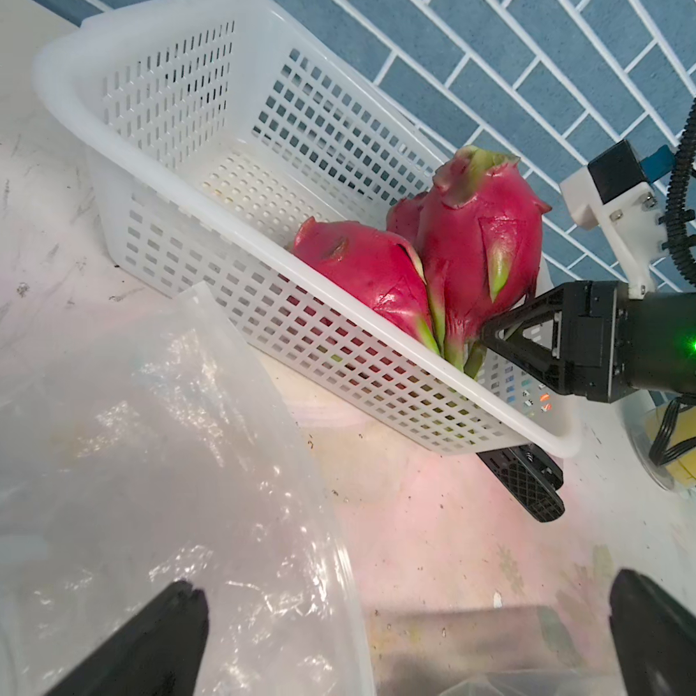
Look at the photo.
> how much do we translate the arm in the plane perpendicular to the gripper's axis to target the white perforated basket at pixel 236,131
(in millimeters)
Left by 153 mm, up by 72 mm
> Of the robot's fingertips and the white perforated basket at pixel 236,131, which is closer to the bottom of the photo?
The robot's fingertips
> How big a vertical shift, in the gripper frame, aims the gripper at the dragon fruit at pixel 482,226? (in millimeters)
Up by 25 mm
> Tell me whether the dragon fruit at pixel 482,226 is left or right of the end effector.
Right
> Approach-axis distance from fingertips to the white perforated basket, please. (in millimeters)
358 mm
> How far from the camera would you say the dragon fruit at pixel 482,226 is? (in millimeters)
273 mm
